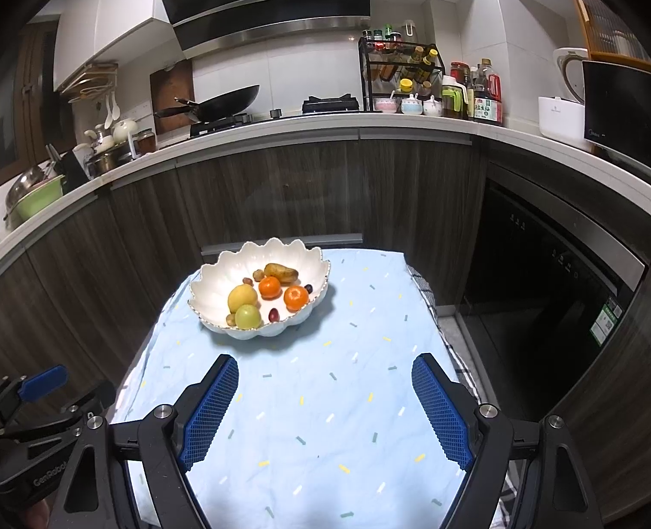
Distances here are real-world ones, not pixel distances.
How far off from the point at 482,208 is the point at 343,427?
0.763 metres

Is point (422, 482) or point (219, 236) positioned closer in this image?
point (422, 482)

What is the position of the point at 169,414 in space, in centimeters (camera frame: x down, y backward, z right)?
(4.8, -6.5, -5.1)

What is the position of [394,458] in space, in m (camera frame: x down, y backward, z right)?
(0.230, -0.247, 0.084)

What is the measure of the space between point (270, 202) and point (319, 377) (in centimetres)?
59.5

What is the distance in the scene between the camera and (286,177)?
0.766 m

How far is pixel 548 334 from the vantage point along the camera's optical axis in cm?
44.4

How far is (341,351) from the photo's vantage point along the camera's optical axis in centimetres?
40.7

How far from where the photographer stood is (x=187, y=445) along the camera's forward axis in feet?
0.190

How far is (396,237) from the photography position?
0.866 metres

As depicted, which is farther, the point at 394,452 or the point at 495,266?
the point at 495,266

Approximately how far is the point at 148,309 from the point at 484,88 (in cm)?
162.8

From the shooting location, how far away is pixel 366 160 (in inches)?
28.88

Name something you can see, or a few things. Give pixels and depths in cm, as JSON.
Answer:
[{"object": "wok", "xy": [226, 103], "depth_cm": 81.3}, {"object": "pale counter", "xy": [278, 130], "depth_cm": 67.0}, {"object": "spice rack", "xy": [400, 74], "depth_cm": 92.7}, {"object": "white scalloped bowl", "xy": [217, 276], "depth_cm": 55.2}]

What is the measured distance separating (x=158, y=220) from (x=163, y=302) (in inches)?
16.53

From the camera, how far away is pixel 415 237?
33.93 inches

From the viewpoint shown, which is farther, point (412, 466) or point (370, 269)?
point (370, 269)

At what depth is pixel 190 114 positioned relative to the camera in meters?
0.823
